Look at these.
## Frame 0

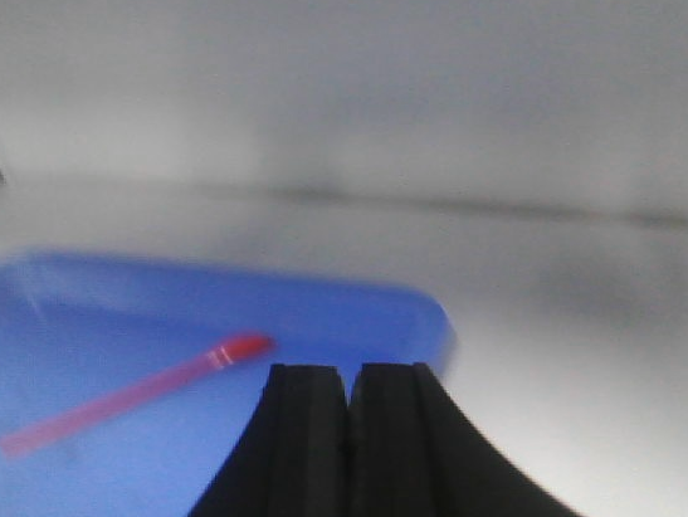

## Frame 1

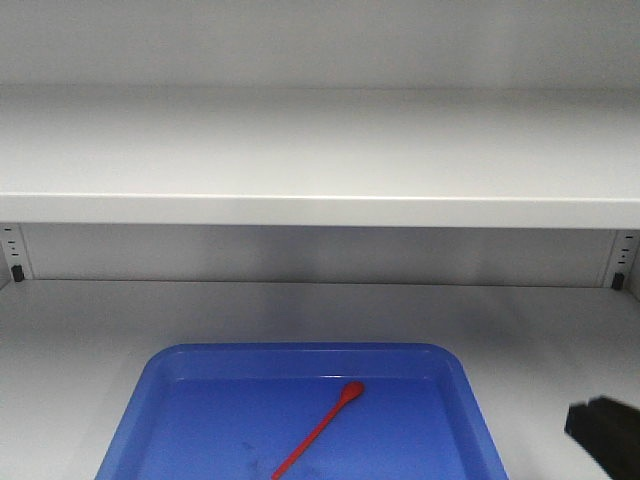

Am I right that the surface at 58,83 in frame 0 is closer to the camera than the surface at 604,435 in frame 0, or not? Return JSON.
{"value": false}
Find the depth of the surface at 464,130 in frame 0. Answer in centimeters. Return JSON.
{"value_cm": 47.7}
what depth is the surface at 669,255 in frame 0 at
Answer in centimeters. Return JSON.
{"value_cm": 40.8}
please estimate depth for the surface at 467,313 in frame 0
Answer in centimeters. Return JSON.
{"value_cm": 37.2}
